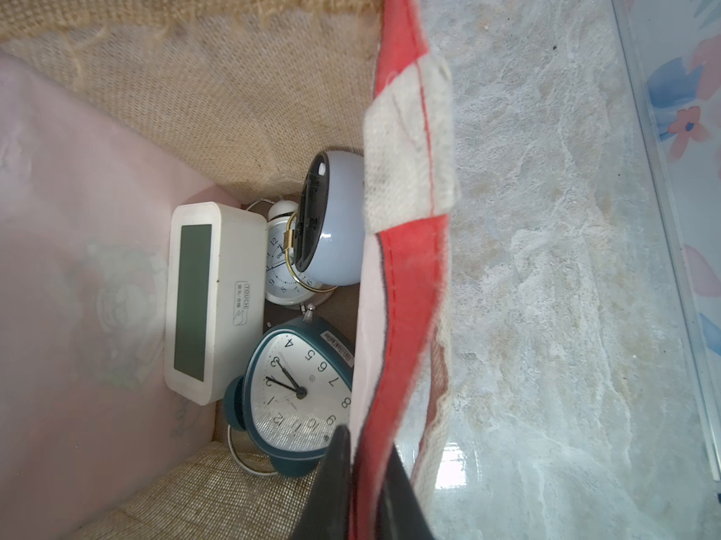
How distant is the surface at (96, 51) from the white digital clock at (206, 299)?

15.6 centimeters

Report the depth value at the surface at (36, 51).

12.0 centimeters

How far is the white digital clock at (206, 299) from where the picture was taken?

23.8 centimeters

Can you estimate how far the surface at (649, 325) is from the surface at (275, 143)?

38.2 centimeters

Taking depth into account, what's the distance between the surface at (537, 155) and the surface at (583, 425)?

26.2 centimeters

Estimate the real-world distance between the surface at (36, 51) and the surface at (66, 132).

5.1 centimeters

I want to know how far the surface at (649, 325) is from the camera.

29.5 centimeters

